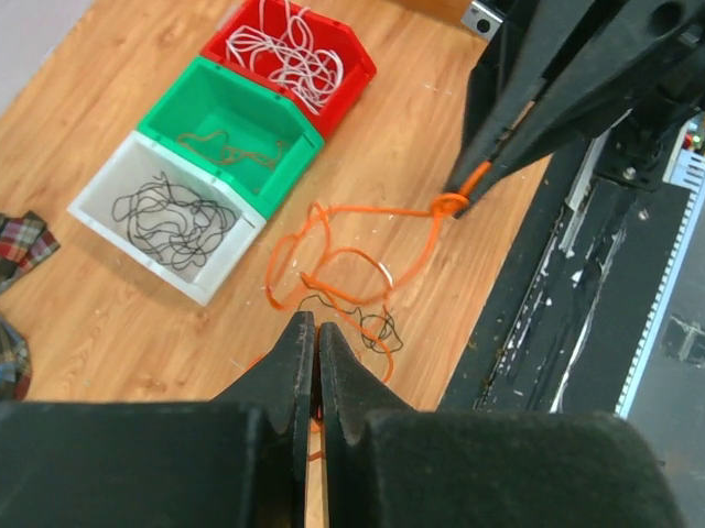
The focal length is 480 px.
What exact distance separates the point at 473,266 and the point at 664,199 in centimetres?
23.0

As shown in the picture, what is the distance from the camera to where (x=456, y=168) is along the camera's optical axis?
0.542ft

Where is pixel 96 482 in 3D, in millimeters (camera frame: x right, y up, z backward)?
(-17, -14, -30)

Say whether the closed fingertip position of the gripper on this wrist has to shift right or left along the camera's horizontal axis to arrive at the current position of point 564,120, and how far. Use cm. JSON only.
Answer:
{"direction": "right", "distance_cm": 8.5}

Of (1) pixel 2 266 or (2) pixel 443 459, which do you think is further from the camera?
(1) pixel 2 266

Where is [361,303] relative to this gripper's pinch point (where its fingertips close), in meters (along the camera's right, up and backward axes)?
(0.021, -0.024, -0.389)

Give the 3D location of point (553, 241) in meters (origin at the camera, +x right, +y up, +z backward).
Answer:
(0.226, 0.025, -0.553)

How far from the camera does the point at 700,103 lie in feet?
1.620

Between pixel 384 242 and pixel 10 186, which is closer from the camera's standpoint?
pixel 384 242

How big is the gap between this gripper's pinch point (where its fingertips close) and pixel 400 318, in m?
0.389

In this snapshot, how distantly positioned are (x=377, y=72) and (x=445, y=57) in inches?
3.61

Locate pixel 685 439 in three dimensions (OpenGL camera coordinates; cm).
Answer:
(32.3, -17.1, -47.9)

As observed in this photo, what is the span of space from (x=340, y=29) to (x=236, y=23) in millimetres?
130

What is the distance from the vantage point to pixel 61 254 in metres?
0.569

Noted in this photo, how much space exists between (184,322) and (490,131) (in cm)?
45.9

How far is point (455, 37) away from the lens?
25.53 inches

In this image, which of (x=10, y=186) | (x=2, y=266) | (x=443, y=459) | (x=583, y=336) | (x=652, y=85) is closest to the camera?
(x=443, y=459)

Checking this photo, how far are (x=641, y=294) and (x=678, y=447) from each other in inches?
6.04

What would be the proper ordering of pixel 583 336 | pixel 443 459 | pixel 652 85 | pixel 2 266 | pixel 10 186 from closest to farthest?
1. pixel 443 459
2. pixel 652 85
3. pixel 583 336
4. pixel 2 266
5. pixel 10 186

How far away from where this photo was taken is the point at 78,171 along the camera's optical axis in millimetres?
606

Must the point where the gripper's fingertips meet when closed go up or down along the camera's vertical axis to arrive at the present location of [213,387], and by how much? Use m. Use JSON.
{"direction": "down", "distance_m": 0.116}

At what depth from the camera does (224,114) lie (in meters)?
0.617

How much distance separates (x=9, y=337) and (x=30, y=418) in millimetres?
623

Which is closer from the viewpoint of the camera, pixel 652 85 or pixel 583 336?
pixel 652 85

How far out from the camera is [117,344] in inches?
20.88

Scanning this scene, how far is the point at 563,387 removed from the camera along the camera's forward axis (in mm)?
499

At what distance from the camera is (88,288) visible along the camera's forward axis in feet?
1.815
